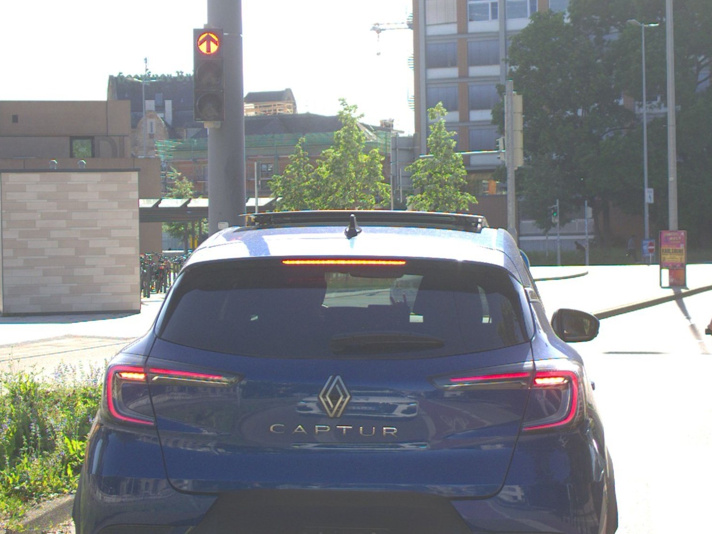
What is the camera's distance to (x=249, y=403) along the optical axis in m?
4.99

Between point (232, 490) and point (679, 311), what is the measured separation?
2514 centimetres

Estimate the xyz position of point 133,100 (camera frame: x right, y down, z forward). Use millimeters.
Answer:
(-9559, -7121, 70205)

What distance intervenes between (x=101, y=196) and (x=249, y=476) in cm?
2789

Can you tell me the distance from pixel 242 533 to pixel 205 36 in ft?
31.1

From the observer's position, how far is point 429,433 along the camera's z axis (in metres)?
4.96

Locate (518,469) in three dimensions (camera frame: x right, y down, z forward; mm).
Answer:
(494, 610, 4962)

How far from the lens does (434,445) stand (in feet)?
16.3

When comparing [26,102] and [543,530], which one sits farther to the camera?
[26,102]

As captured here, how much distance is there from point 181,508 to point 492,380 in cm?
102

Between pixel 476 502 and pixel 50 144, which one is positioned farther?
pixel 50 144

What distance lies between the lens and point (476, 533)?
192 inches

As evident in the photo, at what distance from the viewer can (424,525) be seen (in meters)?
4.83

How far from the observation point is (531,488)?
16.2ft

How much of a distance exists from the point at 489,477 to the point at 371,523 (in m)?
0.39

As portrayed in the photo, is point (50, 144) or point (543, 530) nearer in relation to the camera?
point (543, 530)

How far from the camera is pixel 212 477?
197 inches

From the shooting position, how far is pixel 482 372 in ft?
16.4

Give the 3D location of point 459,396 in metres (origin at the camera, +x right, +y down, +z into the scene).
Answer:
(0.31, 0.39, 4.93)

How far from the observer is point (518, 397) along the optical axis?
16.4 feet

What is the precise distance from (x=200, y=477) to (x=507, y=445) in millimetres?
944
